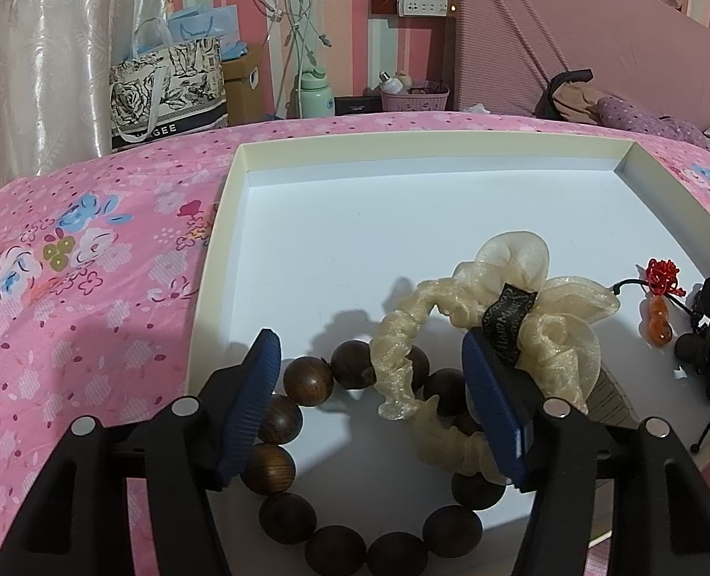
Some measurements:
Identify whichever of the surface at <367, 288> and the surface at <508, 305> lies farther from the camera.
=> The surface at <367, 288>
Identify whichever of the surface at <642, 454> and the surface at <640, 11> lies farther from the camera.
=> The surface at <640, 11>
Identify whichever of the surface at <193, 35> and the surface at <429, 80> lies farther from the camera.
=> The surface at <429, 80>
